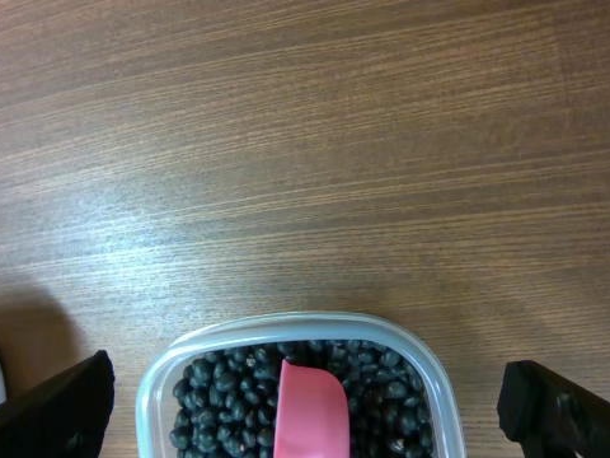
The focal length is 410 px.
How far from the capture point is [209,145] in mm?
291

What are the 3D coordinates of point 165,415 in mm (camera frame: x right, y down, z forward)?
(-74, 99, 221)

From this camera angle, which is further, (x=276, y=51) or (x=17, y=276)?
(x=17, y=276)

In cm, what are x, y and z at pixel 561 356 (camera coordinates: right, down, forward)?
(14.4, 7.2, 22.7)

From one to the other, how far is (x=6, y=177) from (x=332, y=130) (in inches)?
10.80

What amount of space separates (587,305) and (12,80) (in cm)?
44.9

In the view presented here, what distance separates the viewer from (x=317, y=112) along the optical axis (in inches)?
10.66

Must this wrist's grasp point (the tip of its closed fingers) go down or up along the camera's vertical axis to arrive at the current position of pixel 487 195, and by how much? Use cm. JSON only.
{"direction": "up", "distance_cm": 5.5}

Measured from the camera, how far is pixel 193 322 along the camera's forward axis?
0.954ft

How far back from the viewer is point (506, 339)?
0.23 m

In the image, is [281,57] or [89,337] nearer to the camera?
[281,57]

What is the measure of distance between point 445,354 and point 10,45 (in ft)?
1.35

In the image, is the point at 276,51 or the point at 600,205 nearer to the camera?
the point at 600,205

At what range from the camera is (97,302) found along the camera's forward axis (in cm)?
31.3

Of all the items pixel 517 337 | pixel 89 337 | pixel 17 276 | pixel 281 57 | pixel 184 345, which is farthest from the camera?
pixel 17 276

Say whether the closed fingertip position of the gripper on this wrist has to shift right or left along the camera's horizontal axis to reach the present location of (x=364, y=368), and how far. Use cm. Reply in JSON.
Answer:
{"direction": "right", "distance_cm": 2.9}

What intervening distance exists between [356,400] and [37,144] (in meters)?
0.31

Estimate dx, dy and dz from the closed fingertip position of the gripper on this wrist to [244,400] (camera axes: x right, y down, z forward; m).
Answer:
(-0.033, 0.054, 0.118)

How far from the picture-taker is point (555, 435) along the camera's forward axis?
78mm

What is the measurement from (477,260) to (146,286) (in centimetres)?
22.7

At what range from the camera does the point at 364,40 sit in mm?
263

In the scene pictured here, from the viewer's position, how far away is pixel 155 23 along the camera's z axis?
30.6 cm

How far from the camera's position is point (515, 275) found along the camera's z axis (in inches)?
9.25

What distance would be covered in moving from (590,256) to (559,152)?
0.06 meters

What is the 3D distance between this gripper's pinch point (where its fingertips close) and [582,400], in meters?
0.05

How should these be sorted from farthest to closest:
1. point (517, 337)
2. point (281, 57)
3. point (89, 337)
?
point (89, 337) → point (281, 57) → point (517, 337)

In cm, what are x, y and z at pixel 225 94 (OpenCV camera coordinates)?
(-5.5, -9.4, 28.9)
